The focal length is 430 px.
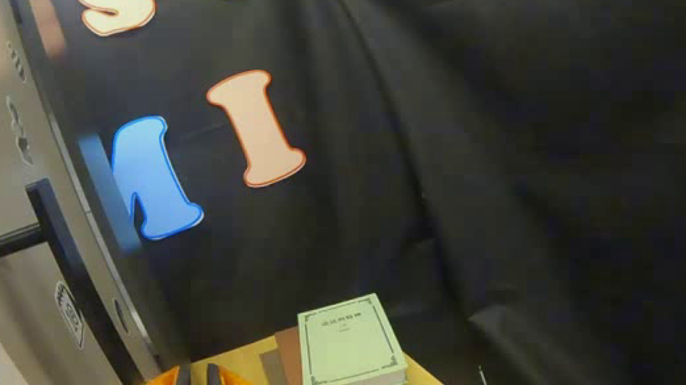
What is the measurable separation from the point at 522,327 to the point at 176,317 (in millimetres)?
845

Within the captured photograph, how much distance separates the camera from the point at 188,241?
3.077 feet

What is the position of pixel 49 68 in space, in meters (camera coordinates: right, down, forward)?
(-0.310, -0.162, 0.358)

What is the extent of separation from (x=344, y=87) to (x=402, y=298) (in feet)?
2.21

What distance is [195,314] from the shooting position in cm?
95.2

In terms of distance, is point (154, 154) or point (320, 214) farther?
point (320, 214)

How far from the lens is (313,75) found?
1.08 metres

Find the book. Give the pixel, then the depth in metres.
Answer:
(351,350), 0.699 metres

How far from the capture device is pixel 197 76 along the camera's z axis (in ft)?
3.10

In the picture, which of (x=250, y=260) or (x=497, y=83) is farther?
(x=250, y=260)

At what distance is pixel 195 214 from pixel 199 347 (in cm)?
39.5

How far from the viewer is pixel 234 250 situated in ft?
3.29

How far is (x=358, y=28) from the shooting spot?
101.6 cm

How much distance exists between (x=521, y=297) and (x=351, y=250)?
1.578 ft

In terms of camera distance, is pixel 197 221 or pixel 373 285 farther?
pixel 373 285

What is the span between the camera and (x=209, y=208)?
966mm

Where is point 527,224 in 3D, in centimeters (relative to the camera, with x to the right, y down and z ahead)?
(41.6, 7.4, 86.3)

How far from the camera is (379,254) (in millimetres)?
1144

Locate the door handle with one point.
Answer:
(66,271)
